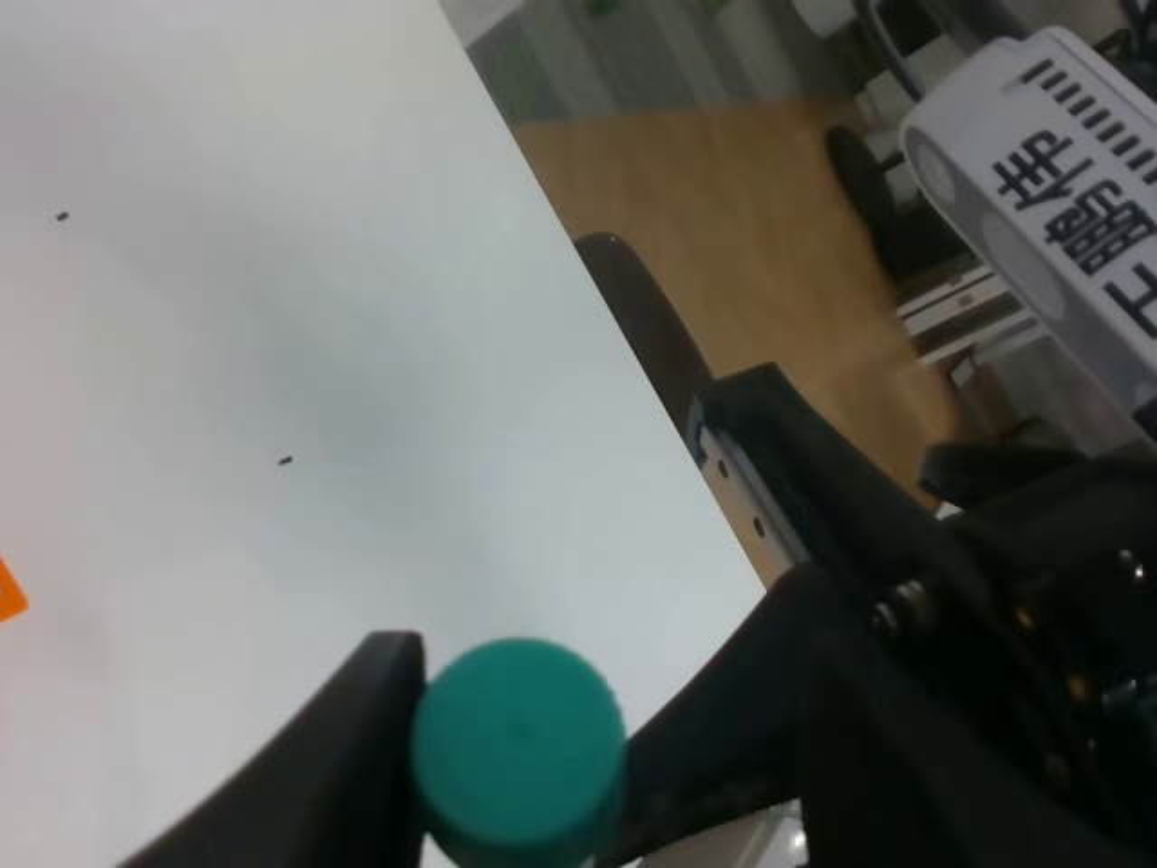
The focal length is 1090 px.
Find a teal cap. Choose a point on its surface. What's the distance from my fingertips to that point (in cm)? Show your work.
Where the fingertips would meet: pixel (618, 707), depth ~ 12.4 cm
Teal cap: pixel (519, 740), depth ~ 10.7 cm
Forward = object depth - fingertip depth = 10.7 - 12.4 = -1.7 cm
Right of the fingertips ~ -1.0 cm
Down from the fingertips ~ -0.1 cm
Straight-line distance = sqrt(forward**2 + right**2 + down**2) = sqrt((-1.7)**2 + (-1.0)**2 + (-0.1)**2) = 2.0 cm
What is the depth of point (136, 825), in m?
0.339
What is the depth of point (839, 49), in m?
3.836
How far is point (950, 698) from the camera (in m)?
0.159
